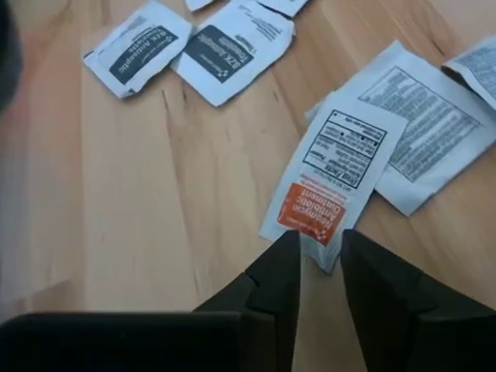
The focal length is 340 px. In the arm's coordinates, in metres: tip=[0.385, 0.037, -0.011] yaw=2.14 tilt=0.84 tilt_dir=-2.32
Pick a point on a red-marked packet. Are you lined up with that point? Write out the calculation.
Red-marked packet: pixel (353, 134)
Where the gripper would land if it went straight down: (325, 250)
Gap right in the image ~ 0.014 m
Gap up in the image ~ 0.044 m
Image right, in the arm's axes = (cos(yaw), sin(yaw)) = (cos(2.14), sin(2.14)) = (-0.539, 0.842)
Image up, in the arm's axes = (-sin(yaw), cos(yaw)) = (-0.842, -0.539)
Move = gap right * image right + gap up * image up = 0.014 * (-0.539, 0.842) + 0.044 * (-0.842, -0.539) = (-0.045, -0.012) m
Goal = tip + move = (0.385, 0.037) + (-0.045, -0.012) = (0.340, 0.025) m
Distance to move = sqrt((-0.045)**2 + (-0.012)**2) = 0.047 m
Lined up (within 0.02 m)? 0.047 >= 0.02, so no
